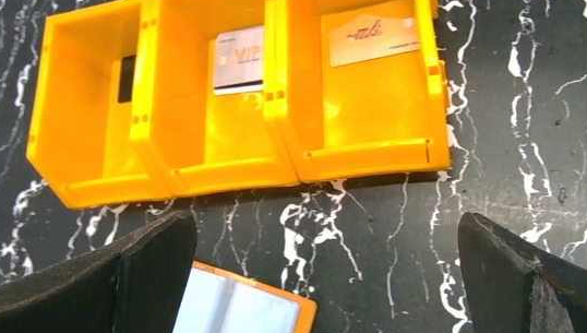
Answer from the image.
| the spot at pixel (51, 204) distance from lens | 53.0cm |
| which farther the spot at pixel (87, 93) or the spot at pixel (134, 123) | The spot at pixel (87, 93) |
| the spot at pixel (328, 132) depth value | 41.5cm |
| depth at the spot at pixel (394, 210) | 37.9cm |
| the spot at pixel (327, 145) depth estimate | 41.2cm |
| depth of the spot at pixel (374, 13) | 42.4cm |
